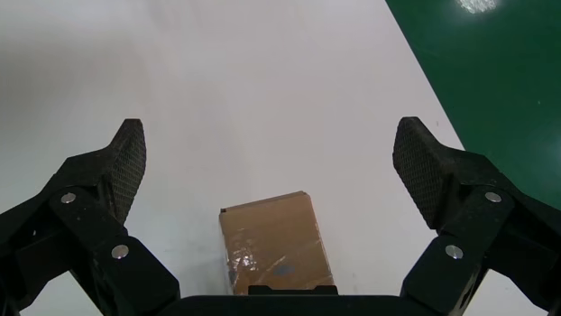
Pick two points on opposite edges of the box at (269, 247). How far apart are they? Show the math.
Physical span ≈ 5.0 cm
Endpoints: (227, 257), (319, 237)
Span in the image = √((319 - 227)² + (257 - 237)²) = 94 px
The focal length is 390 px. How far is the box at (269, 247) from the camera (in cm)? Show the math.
Depth = focal length · physical span / span in the image = 390 · 5.0 / 94 = 20.7 cm
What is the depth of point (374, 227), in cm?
42.7
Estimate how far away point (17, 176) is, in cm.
45.4
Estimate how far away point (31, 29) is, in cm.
53.5
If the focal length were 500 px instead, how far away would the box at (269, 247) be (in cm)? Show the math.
Depth = focal length · physical span / span in the image = 500 · 5.0 / 94 = 26.6 cm
